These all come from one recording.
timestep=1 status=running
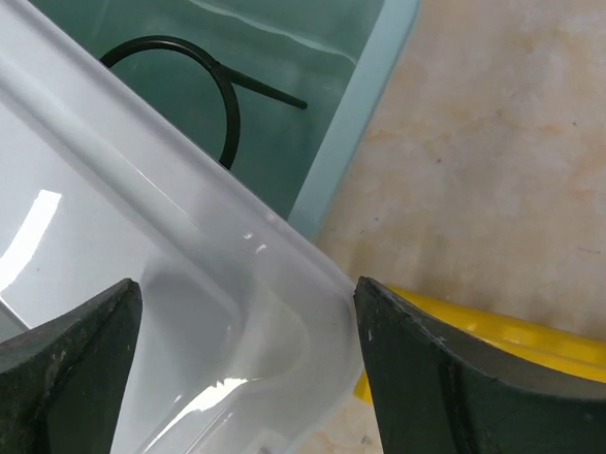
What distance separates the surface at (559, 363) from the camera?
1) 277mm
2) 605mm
1
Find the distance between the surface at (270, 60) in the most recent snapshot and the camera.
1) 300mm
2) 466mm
1
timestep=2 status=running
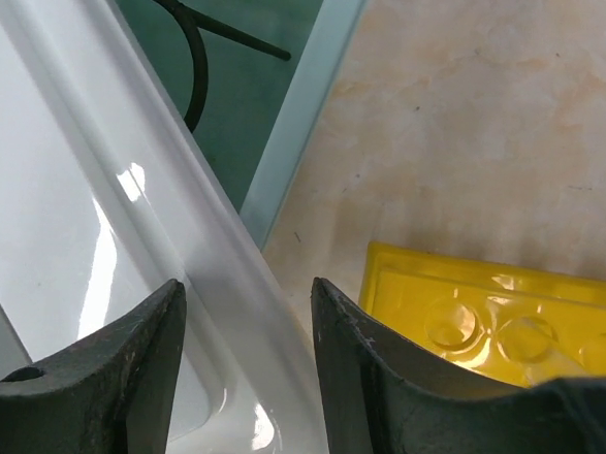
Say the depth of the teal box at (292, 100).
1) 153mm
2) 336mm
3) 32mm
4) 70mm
1
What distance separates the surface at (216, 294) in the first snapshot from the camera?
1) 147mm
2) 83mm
1
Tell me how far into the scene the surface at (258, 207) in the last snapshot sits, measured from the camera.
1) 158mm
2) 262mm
1
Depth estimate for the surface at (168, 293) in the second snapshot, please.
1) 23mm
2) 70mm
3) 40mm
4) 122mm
4
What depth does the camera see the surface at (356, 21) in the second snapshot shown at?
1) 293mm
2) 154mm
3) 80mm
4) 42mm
2
